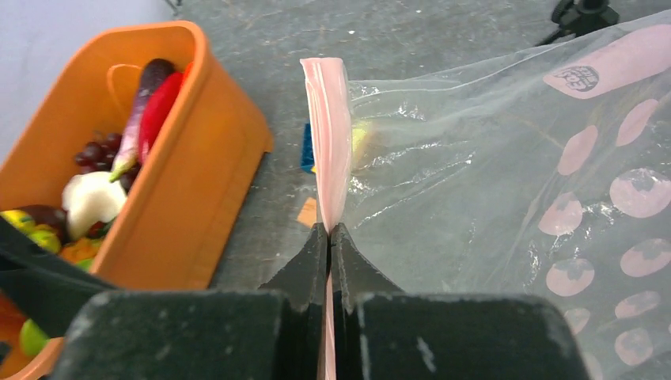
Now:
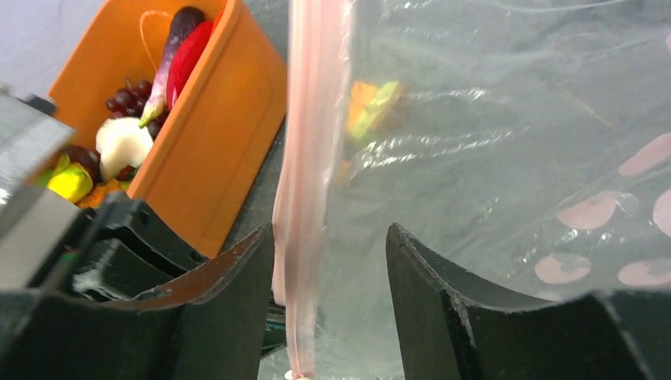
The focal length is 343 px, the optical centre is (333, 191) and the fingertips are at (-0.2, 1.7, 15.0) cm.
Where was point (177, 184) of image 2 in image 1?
[152, 241]
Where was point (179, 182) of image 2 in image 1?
[154, 238]
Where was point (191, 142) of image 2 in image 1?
[166, 197]
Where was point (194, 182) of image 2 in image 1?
[170, 236]
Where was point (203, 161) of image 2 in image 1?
[179, 214]
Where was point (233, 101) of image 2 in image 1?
[207, 150]
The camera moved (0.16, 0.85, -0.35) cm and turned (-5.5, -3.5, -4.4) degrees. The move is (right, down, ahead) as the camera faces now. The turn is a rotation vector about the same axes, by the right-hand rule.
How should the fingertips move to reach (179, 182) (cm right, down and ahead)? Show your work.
Match in image 1: (154, 238)
Lens distortion: small
With the camera's turn undone = (154, 238) rotated by (5.5, 3.5, 4.4) degrees = (179, 191)
Shift in y = 191 - 182 = 9 px, too small to triangulate
Depth: about 33.5 cm
Right of the camera: about -15.2 cm
Down from the camera: about -0.9 cm
From the fingertips = (right, down, depth) - fingertips = (-15.2, -0.9, 33.5) - (-0.2, 1.7, 15.0) = (-15.0, -2.6, 18.5) cm
Between the fingers? no
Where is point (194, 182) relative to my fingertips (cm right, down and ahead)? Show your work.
Match in image 1: (170, 236)
Lens distortion: small
With the camera's turn undone = (170, 236) rotated by (5.5, 3.5, 4.4) degrees = (194, 191)
Shift in y = 191 - 182 = 9 px, too small to triangulate
Depth: about 35.1 cm
Right of the camera = (x - centre x) * depth / focal length = (194 - 333) * 35.1 / 343 = -14.2 cm
Down from the camera = (y - centre y) * depth / focal length = (182 - 191) * 35.1 / 343 = -0.9 cm
From the fingertips = (right, down, depth) - fingertips = (-14.2, -0.9, 35.1) - (-0.2, 1.7, 15.0) = (-14.0, -2.6, 20.1) cm
Between the fingers? no
